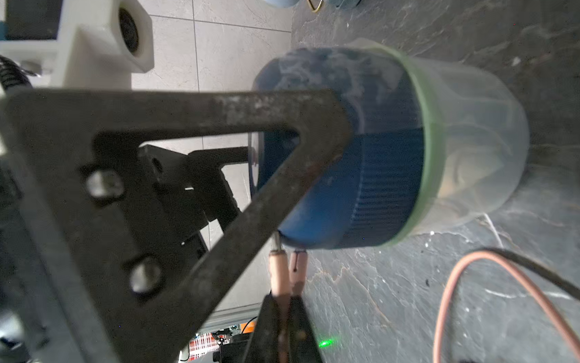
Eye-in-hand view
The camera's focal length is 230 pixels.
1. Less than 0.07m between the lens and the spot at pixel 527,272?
no
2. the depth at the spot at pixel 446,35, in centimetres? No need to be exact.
Depth: 13cm.
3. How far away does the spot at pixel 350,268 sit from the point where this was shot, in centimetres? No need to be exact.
25cm.
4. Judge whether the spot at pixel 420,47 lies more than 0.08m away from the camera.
yes
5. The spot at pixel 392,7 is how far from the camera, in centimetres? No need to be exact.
The camera is 17cm from the spot at pixel 392,7.
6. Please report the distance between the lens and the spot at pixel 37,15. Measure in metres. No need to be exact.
The spot at pixel 37,15 sits about 0.09m away.
